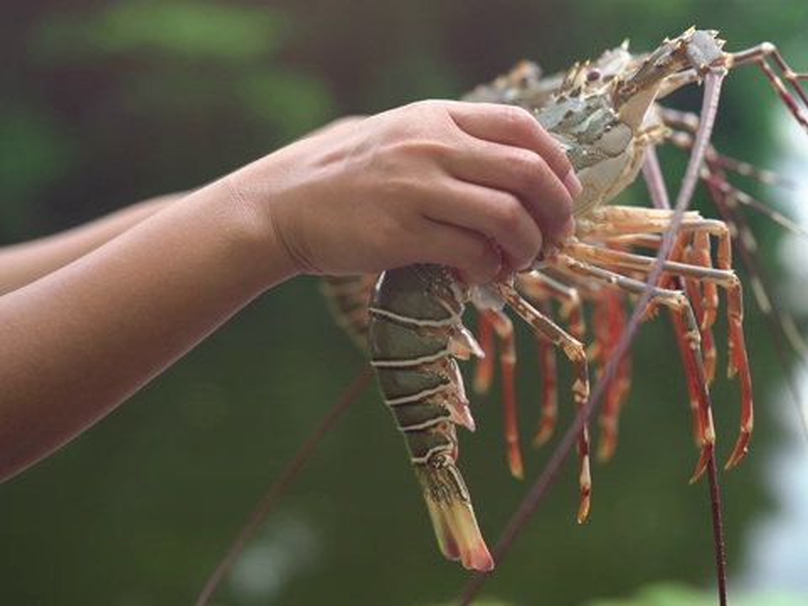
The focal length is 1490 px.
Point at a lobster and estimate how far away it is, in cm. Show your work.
Position in the image: (581, 266)
Endpoints: (414, 463), (768, 44)
Apparent size = sqrt((768 - 414)**2 + (463 - 44)**2) = 549 px
True size ~ 23.5 cm
Distance = focal length * true size / apparent size = 1490 * 23.5 / 549 = 63.8 cm
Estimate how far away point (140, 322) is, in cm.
56.7
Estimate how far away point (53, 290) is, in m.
0.571
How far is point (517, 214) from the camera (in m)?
0.539
